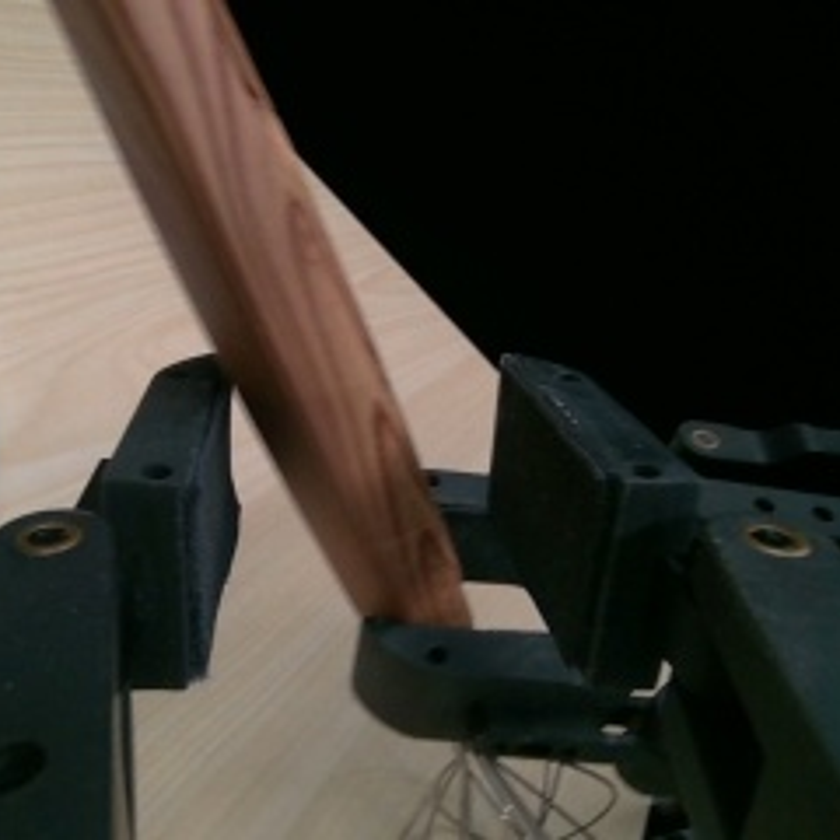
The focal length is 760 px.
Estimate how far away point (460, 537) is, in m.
0.145
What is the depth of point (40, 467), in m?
0.234
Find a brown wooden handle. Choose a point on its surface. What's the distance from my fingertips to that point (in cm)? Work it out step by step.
Where the fingertips would meet: at (382, 434), depth ≈ 11.2 cm
Brown wooden handle: at (162, 61), depth ≈ 8.4 cm
Forward = object depth - fingertip depth = 8.4 - 11.2 = -2.8 cm
Right of the fingertips ≈ -2.7 cm
Down from the fingertips ≈ -4.2 cm
Total distance = √(forward² + right² + down²) = √((-2.8)² + (-2.7)² + (-4.2)²) = 5.7 cm
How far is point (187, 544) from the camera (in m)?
0.079
